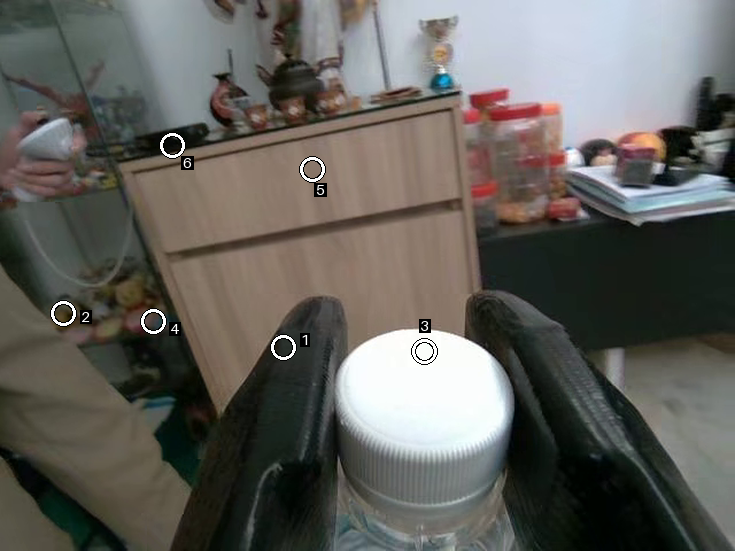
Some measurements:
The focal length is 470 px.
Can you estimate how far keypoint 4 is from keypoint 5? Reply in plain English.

Just about 66.6 cm.

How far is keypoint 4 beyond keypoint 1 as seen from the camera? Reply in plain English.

The gap is 110.2 cm.

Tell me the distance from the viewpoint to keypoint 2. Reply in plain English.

123.3 cm, roughly.

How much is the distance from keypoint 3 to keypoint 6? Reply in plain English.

I'd say 87.7 cm.

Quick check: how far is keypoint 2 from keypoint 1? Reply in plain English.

Close to 141.6 cm.

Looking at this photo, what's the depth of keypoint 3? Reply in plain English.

About 7.9 cm.

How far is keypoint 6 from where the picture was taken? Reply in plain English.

About 83.8 cm from the camera.

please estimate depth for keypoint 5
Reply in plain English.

79.2 cm or so.

